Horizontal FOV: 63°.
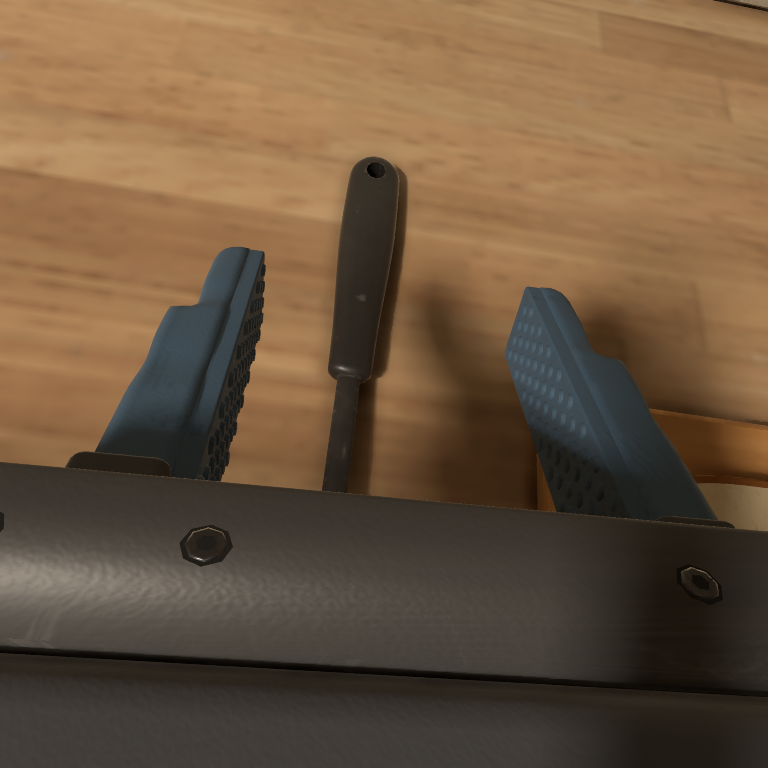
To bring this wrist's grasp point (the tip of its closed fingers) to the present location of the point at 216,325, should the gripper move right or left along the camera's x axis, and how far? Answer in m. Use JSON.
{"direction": "left", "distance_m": 0.032}

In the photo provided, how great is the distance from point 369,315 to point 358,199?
0.208 ft

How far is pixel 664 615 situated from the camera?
0.061 meters

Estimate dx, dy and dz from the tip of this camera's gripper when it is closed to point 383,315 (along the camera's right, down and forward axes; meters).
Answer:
(-0.002, -0.011, 0.126)

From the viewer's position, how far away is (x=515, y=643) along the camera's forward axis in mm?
56

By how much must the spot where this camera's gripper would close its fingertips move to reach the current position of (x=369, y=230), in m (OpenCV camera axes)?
(-0.008, -0.049, 0.125)

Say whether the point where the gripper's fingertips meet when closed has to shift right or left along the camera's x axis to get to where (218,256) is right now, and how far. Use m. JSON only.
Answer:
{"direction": "left", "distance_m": 0.038}

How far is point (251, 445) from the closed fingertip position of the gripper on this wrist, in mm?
114

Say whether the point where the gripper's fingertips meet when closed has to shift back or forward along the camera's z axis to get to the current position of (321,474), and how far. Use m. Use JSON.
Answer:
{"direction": "forward", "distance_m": 0.090}

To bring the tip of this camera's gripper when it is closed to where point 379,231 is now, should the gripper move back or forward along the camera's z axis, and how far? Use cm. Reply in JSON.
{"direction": "forward", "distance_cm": 12.6}

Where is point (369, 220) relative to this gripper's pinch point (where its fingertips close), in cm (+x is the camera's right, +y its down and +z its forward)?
(-0.8, -5.4, 12.8)

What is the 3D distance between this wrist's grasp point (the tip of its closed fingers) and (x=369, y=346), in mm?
100

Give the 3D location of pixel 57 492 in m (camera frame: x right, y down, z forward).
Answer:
(-0.032, 0.011, 0.061)

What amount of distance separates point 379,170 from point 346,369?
11.5 centimetres

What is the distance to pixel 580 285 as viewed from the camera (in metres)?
0.301

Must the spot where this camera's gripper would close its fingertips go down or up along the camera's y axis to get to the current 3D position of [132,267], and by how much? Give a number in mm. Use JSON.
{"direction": "up", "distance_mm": 31}

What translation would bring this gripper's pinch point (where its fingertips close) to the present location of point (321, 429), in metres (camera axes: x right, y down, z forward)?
(-0.027, 0.038, 0.098)

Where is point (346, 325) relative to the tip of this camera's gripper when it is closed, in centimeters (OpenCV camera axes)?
(-1.7, -0.4, 10.1)

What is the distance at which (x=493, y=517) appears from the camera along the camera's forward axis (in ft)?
0.222
